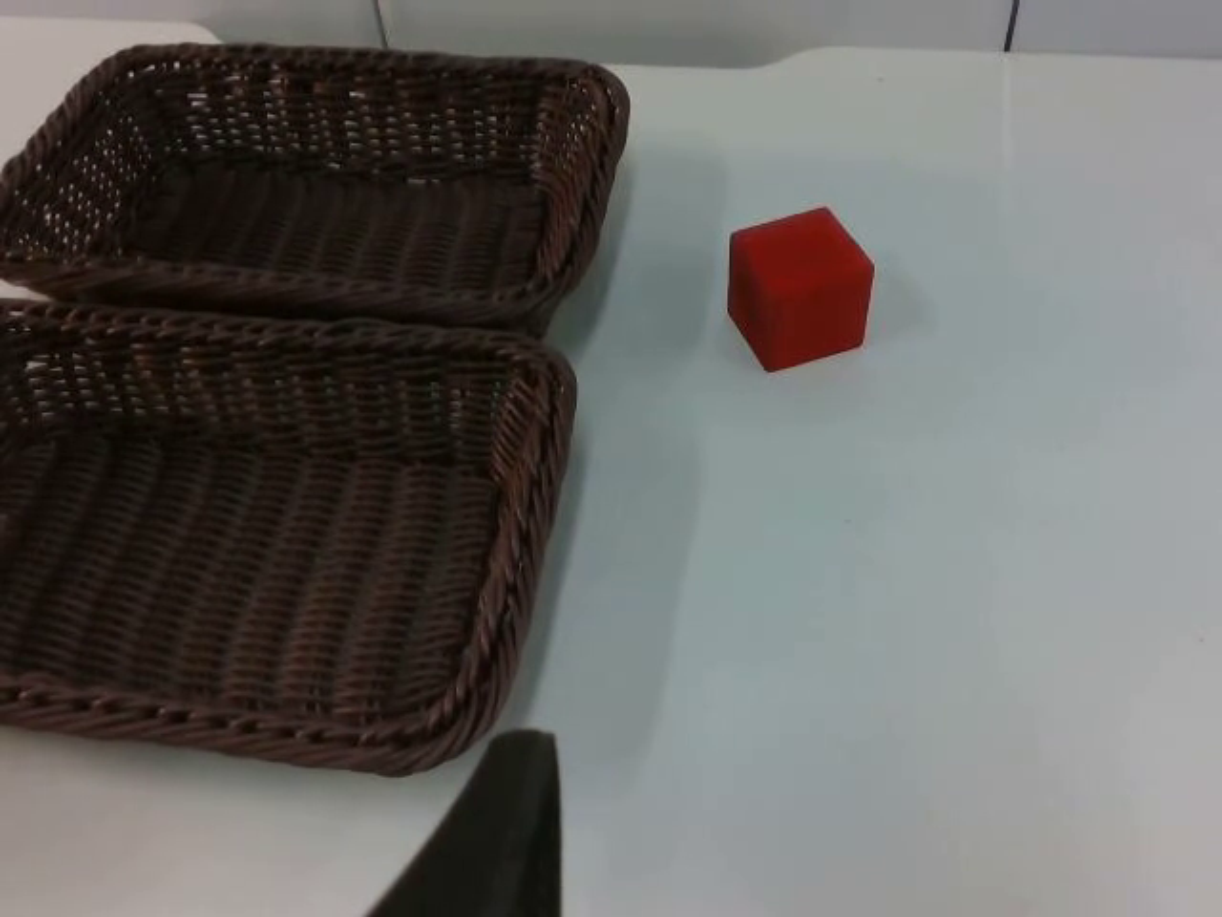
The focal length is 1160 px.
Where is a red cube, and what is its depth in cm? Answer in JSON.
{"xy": [800, 285], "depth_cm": 51.0}
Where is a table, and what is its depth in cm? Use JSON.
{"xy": [915, 610], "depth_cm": 45.1}
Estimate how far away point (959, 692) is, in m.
0.43
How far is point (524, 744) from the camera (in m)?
0.11
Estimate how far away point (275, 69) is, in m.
0.62
